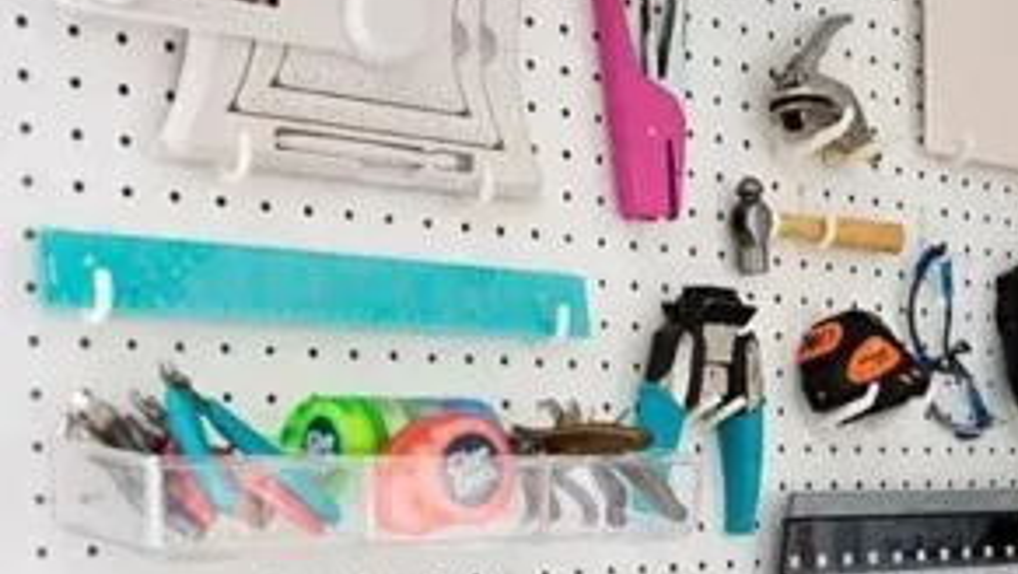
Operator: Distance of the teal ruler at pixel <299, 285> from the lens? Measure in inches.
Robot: 53.6 in
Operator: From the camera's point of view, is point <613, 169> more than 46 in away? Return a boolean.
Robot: true
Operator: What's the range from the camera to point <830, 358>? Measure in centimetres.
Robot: 163.8 cm
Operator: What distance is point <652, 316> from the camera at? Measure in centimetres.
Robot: 155.3 cm
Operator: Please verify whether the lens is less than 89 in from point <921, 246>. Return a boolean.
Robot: true
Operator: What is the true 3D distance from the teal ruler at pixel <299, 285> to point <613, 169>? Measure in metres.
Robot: 0.237 m
